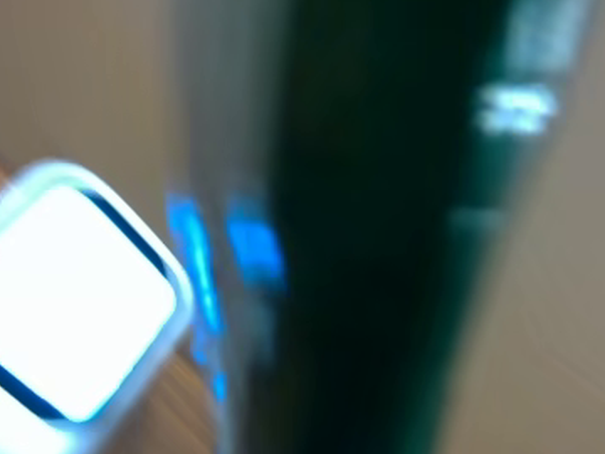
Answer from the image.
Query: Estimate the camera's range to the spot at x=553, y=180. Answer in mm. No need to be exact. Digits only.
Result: 257
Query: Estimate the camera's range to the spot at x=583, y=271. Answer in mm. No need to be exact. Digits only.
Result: 280
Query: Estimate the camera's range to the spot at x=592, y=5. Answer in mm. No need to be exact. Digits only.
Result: 216
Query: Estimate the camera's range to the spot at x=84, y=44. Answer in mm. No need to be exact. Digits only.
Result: 266
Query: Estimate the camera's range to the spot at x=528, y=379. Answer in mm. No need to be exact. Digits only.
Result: 323
